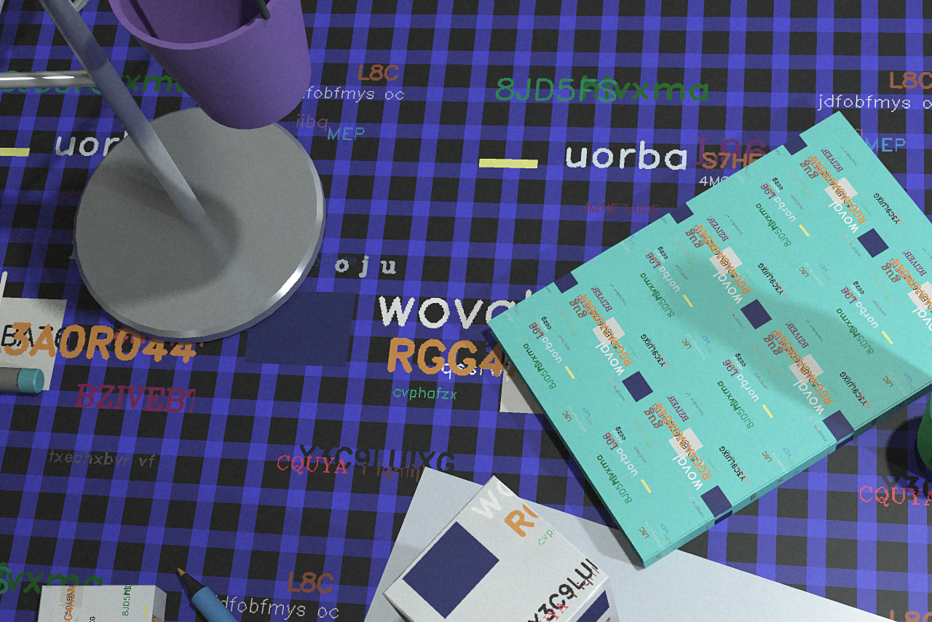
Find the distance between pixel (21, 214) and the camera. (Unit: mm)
Measured from the camera, pixel (21, 214) is 1022 millimetres away.

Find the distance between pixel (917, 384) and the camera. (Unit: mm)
Measured from the camera, pixel (917, 384) is 886 millimetres away.

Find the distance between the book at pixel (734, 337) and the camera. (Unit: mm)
Measured from the camera, the book at pixel (734, 337) is 911 millimetres away.

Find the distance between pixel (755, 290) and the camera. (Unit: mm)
Measured from the camera, pixel (755, 290) is 920 millimetres away.

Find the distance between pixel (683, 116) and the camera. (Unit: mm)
Measured from the camera, pixel (683, 116) is 986 millimetres away.

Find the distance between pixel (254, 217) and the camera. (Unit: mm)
Measured from the camera, pixel (254, 217) is 983 millimetres away.

